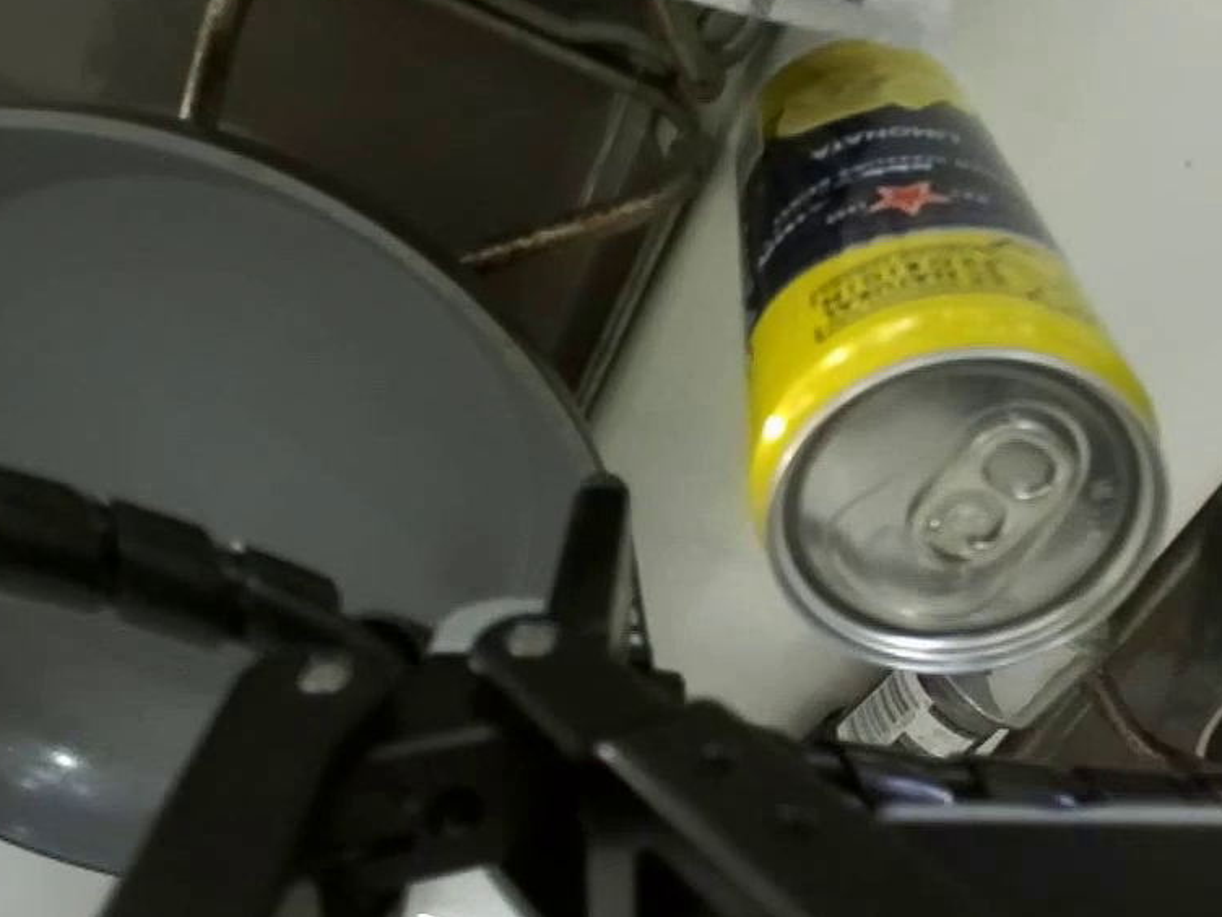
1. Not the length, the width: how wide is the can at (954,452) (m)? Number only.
0.049
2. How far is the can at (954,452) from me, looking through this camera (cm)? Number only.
16.4
